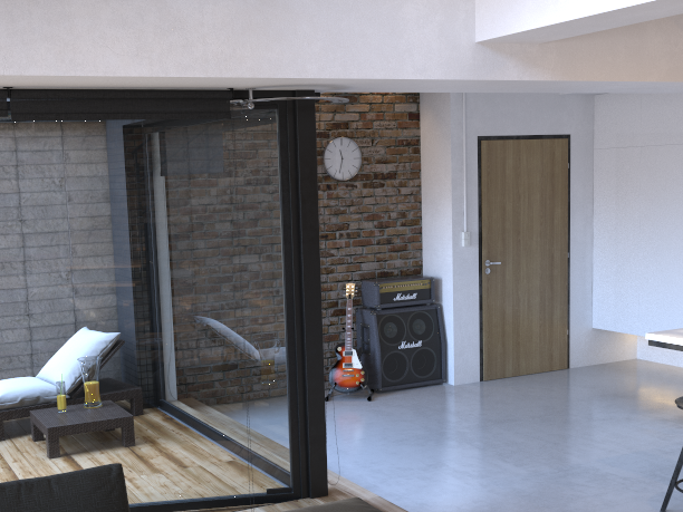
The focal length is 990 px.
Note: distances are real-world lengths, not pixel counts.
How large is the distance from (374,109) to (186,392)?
4.31 metres

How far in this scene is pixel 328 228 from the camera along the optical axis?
845 cm

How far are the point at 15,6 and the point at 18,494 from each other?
1.81 metres

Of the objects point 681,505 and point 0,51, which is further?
point 681,505

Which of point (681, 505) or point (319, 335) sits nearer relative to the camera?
point (319, 335)

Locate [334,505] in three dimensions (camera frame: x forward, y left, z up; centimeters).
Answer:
(376, 3, -96)

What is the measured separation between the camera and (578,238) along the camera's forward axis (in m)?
9.15

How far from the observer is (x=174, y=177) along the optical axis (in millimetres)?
4797

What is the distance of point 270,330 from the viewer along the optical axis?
494 cm

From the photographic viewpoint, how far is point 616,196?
894 centimetres

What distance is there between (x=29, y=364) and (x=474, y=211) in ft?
15.7

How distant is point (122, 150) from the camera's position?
4.74 meters

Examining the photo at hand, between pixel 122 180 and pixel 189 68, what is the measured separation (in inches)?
35.9

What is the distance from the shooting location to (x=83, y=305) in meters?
4.75

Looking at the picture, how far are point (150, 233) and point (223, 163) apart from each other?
495 mm

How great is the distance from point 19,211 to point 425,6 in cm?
211

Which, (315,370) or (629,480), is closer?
(315,370)

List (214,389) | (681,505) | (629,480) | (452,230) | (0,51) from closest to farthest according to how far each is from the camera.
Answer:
(0,51) < (214,389) < (681,505) < (629,480) < (452,230)

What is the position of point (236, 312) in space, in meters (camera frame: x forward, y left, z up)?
(4.90, 0.53, -0.28)

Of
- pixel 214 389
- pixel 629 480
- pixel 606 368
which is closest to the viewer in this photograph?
pixel 214 389

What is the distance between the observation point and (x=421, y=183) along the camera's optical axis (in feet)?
29.1

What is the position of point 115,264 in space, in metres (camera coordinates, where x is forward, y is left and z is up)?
(4.77, 1.10, -0.04)

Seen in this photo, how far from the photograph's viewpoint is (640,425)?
7079 mm
